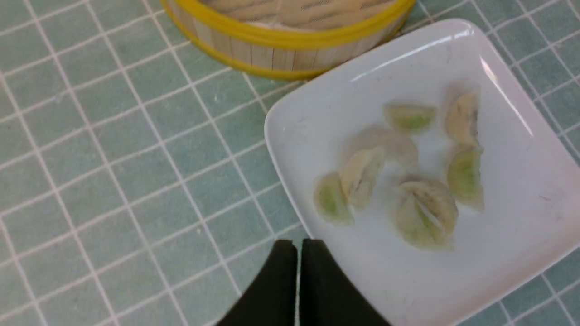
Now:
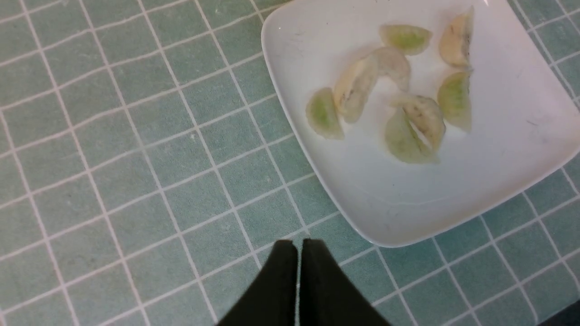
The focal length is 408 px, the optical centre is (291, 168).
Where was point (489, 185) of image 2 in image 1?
[504, 267]
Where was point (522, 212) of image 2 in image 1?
[538, 290]
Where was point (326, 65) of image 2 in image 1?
[331, 149]
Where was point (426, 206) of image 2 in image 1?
[442, 294]
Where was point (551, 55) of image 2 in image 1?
[559, 123]
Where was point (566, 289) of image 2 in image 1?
out of view
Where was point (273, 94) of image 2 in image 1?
[279, 182]
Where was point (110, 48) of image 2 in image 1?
[110, 143]
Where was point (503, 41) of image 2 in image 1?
[510, 112]
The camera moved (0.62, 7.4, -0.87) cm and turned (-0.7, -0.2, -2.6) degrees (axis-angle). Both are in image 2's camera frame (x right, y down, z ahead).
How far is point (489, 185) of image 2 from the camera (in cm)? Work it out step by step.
In image 1: (504, 267)
Lens distortion: small
Corrected for the turn = (504, 267) rotated by (0.7, 0.2, 2.6) degrees = (501, 271)
Parallax in y = 271 - 185 = 86 px
Pixels from centre = 271 - 168 = 103 px
Depth = (focal length · move down - pixels from centre · move ahead) / parallax = (408 · 7.4 - 103 · (-0.87)) / 86 = (3019.2 - (-89.61)) / 86 = 3108.81 / 86 = 36.1 cm
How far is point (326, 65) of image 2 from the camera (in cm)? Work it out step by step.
In image 1: (331, 149)
Lens distortion: small
Corrected for the turn = (331, 149) rotated by (0.7, 0.2, 2.6) degrees = (333, 146)
Parallax in y = 146 - 65 = 81 px
Pixels from centre = 146 - 168 = -22 px
Depth = (focal length · move down - pixels from centre · move ahead) / parallax = (408 · 7.4 - (-22) · (-0.87)) / 81 = (3019.2 - 19.14) / 81 = 3000.06 / 81 = 37.0 cm
